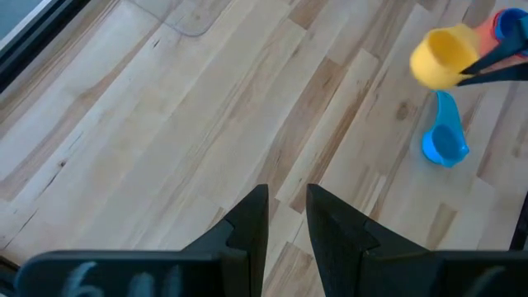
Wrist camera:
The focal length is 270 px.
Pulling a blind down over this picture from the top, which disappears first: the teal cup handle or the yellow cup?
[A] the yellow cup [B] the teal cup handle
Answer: [A] the yellow cup
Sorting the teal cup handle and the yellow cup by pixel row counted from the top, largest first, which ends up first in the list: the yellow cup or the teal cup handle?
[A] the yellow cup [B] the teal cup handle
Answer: [B] the teal cup handle
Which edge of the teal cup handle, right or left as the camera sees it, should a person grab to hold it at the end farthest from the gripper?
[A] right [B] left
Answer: [A] right
